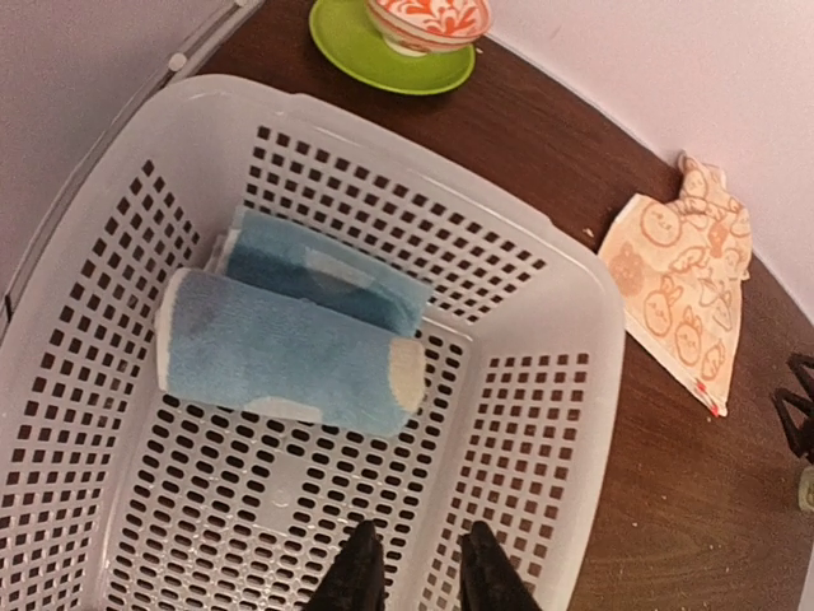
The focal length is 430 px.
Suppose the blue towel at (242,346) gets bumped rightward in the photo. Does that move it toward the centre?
Yes.
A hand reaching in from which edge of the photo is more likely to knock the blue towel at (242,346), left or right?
Left.
